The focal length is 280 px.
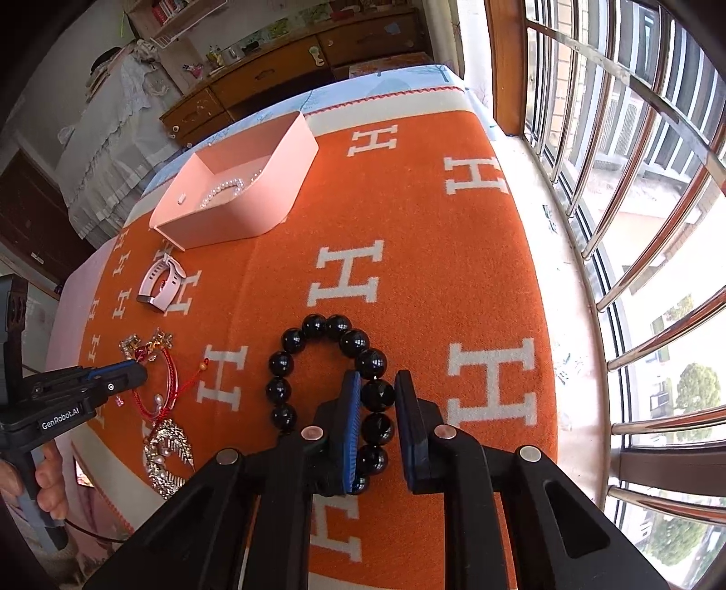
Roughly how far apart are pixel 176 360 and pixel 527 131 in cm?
102.1

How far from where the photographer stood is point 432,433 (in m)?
0.078

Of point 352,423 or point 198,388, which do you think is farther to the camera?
point 198,388

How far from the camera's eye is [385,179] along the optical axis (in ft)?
0.672

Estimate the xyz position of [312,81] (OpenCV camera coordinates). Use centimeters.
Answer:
(-24.3, -89.6, 78.4)

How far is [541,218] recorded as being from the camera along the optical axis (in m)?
0.583

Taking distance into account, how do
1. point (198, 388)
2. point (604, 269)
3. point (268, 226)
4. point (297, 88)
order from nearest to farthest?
point (198, 388), point (268, 226), point (604, 269), point (297, 88)

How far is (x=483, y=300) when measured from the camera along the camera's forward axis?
0.487ft

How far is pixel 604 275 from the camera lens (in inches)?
18.18

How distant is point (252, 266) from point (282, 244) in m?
0.031

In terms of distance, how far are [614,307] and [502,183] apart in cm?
50.5

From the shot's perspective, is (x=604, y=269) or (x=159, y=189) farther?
(x=604, y=269)

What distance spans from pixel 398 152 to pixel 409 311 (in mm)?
151

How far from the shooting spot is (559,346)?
0.480 meters

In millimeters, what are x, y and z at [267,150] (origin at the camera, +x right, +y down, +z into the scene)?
(-127, -191, 271)

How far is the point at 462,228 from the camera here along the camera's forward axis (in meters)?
0.170

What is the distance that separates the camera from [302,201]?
0.221 meters
